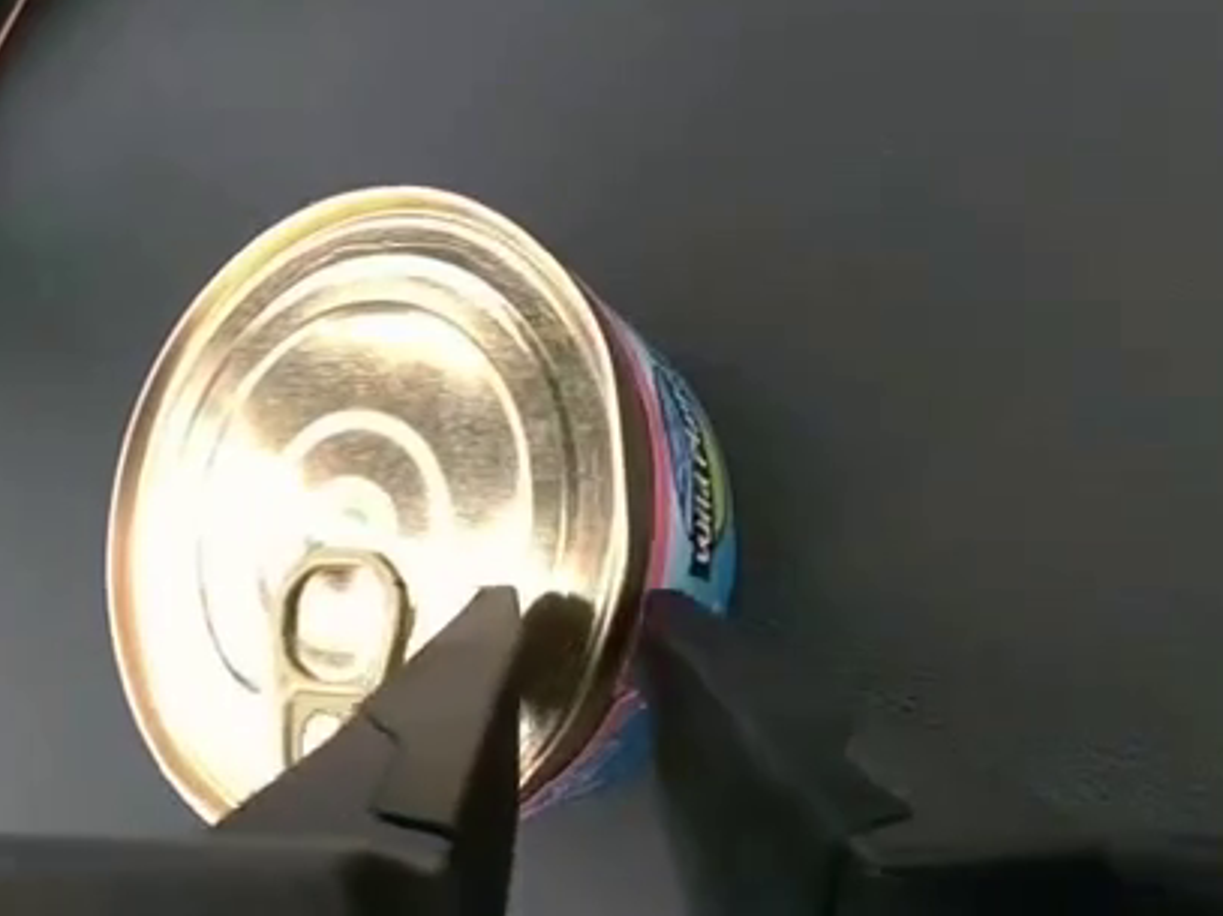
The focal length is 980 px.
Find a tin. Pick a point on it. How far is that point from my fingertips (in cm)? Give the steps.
Where the fingertips would meet: pixel (593, 636), depth ≈ 11.0 cm
Tin: pixel (419, 430), depth ≈ 11.5 cm
Forward = object depth − fingertip depth = 11.5 − 11.0 = 0.5 cm
Right of the fingertips ≈ -2.0 cm
Down from the fingertips ≈ -2.3 cm
Distance = √(forward² + right² + down²) = √(0.5² + (-2.0)² + (-2.3)²) = 3.1 cm
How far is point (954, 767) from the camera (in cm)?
6.5
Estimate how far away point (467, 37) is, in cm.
17.6
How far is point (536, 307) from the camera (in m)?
0.108
